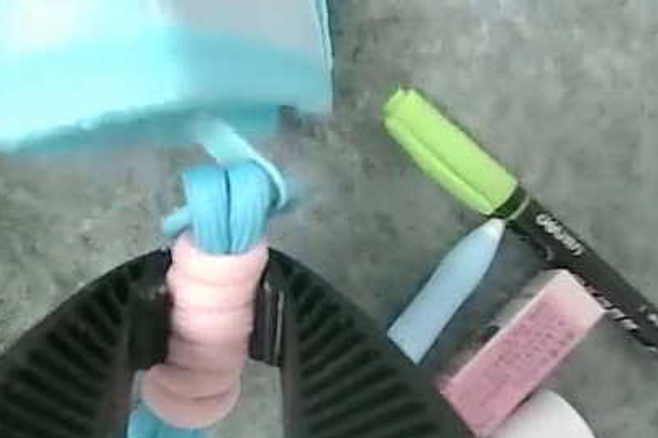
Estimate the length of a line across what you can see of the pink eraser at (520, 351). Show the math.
Actual size ≈ 2.0 cm
Edges: (491, 322), (545, 376)
Size in pixels = √((545 - 491)² + (376 - 322)²) = 76 px
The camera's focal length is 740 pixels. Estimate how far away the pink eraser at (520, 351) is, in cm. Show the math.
Depth = focal length · actual size / size in pixels = 740 · 2.0 / 76 = 19.5 cm
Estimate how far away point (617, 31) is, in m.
0.221
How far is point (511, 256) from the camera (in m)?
0.215
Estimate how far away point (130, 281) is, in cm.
12.0
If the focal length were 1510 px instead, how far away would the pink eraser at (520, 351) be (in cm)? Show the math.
Depth = focal length · actual size / size in pixels = 1510 · 2.0 / 76 = 39.7 cm
